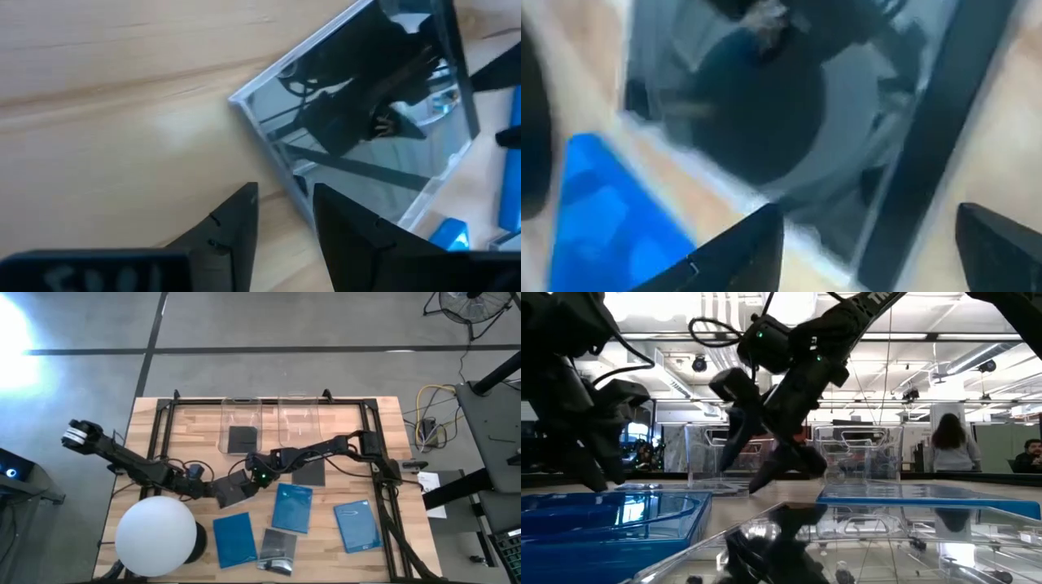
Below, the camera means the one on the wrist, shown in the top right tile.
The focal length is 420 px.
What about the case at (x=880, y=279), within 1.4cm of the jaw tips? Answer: no
